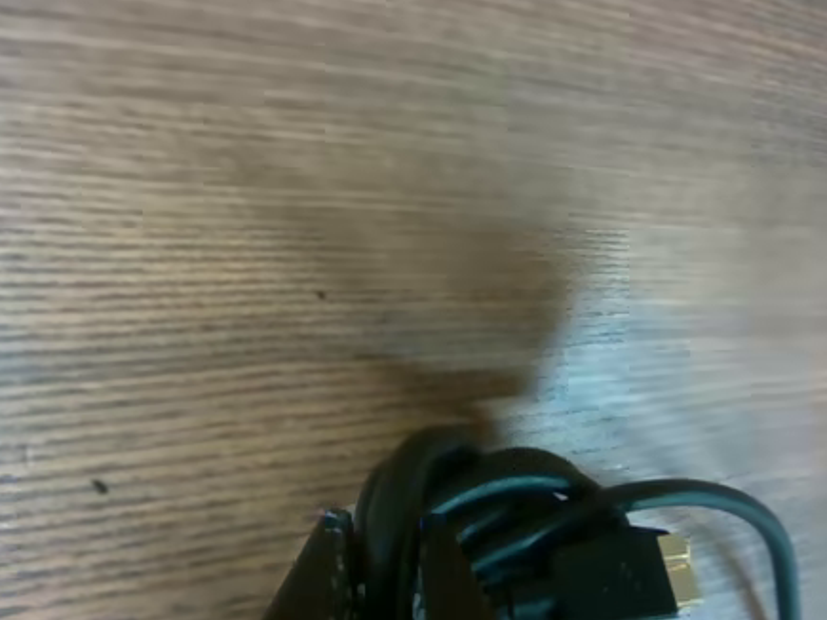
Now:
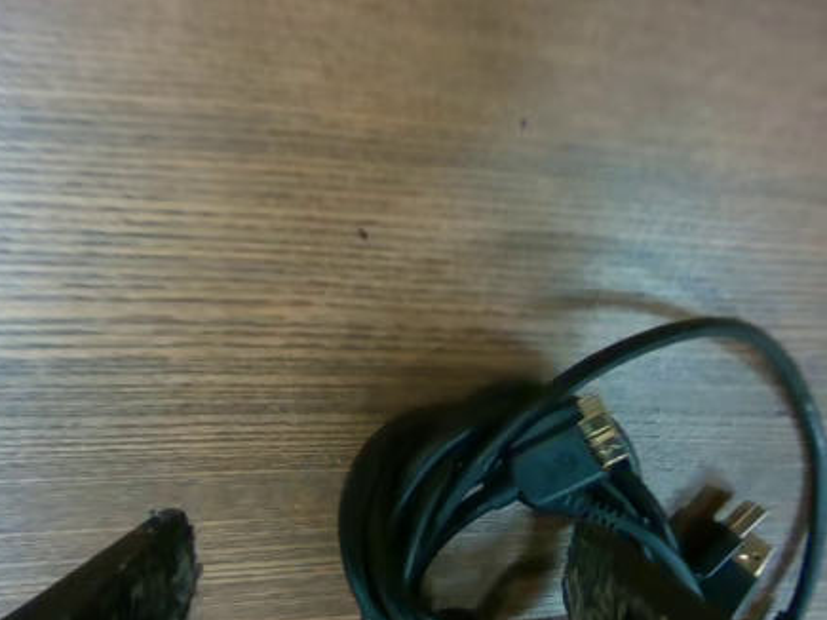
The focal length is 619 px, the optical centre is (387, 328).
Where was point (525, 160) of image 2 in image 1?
[331, 340]
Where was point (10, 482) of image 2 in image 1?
out of view
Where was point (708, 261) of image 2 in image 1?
[587, 424]
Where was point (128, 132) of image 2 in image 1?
out of view
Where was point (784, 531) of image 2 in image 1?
out of view
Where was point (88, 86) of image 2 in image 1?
out of view
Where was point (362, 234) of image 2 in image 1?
[100, 484]
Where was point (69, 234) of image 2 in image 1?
out of view
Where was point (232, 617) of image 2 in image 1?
out of view
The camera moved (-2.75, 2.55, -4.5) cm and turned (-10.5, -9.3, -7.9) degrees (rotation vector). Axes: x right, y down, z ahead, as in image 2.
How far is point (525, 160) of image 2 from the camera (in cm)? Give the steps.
In image 1: (331, 340)
Lens distortion: small
With the camera's turn undone = (331, 340) rotated by (10.5, 9.3, 7.9) degrees = (438, 225)
Shift in x = 438 - 525 = -87 px
Pixels from centre = 438 - 387 = 51 px
Depth = (focal length × move right - pixels from centre × move ahead) / shift = (619 × (-2.75) - 51 × (-4.5)) / (-87) = (-1702.25 - (-229.5)) / (-87) = -1472.75 / (-87) = 16.9 cm
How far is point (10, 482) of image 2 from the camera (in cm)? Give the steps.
In image 1: out of view, so can't triangulate
Depth by eye ≈ 15.5 cm
